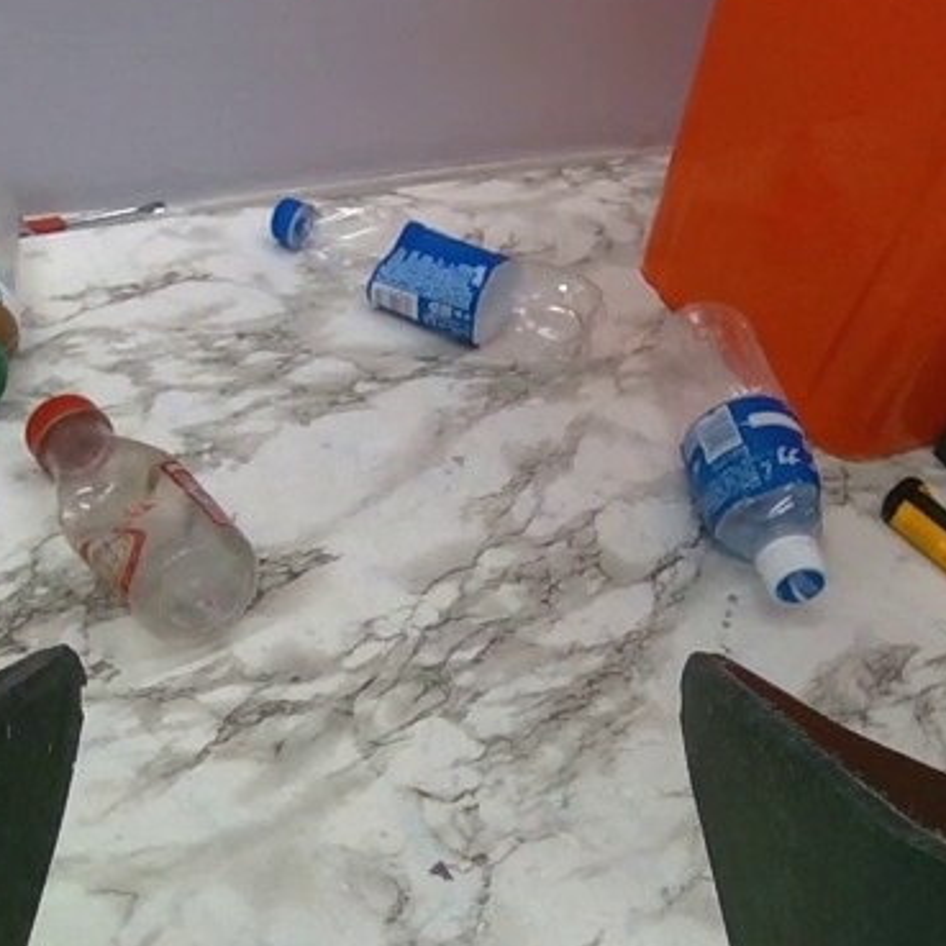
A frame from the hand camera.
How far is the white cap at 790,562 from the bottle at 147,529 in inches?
Roughly 12.0 in in a straight line.
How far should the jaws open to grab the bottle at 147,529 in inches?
Something like 2.3 in.
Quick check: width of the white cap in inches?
About 1.2 in.
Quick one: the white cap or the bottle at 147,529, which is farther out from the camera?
the white cap
